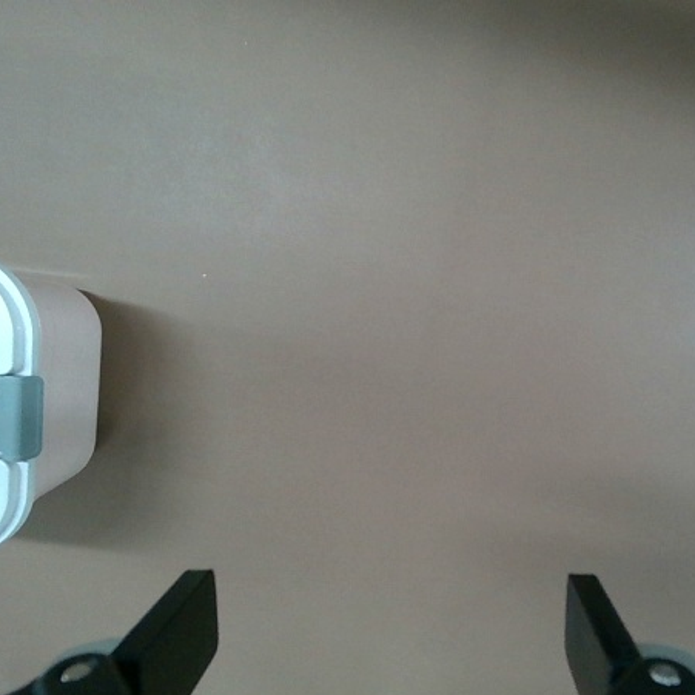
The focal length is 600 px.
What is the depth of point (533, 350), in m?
0.587
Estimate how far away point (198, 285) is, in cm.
58.6
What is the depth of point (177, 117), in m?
0.568
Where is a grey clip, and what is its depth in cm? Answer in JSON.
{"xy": [14, 419], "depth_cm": 44.5}
